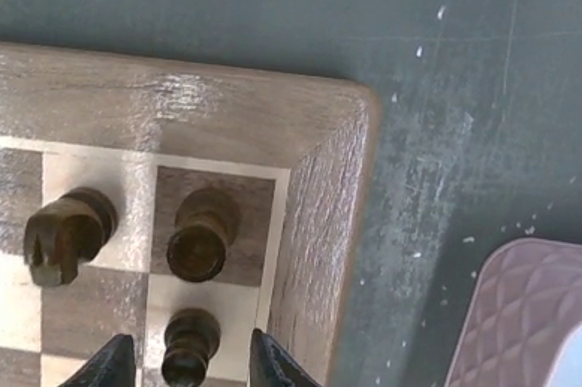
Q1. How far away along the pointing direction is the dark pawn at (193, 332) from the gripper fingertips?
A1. Approximately 0.2 inches.

